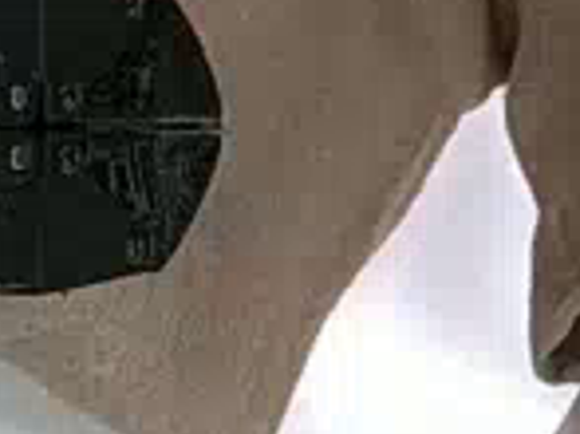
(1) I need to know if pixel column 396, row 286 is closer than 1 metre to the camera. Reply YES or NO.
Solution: YES
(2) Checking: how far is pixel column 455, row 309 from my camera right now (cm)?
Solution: I'd estimate 51.3 centimetres.
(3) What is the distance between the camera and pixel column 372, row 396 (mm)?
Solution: 471 millimetres or so.
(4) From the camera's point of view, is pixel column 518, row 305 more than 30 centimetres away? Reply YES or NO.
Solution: YES
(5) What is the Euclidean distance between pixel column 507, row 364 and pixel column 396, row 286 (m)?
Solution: Just about 0.213 metres.
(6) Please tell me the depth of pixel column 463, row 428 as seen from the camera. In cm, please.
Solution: It's roughly 59.7 centimetres from the lens.
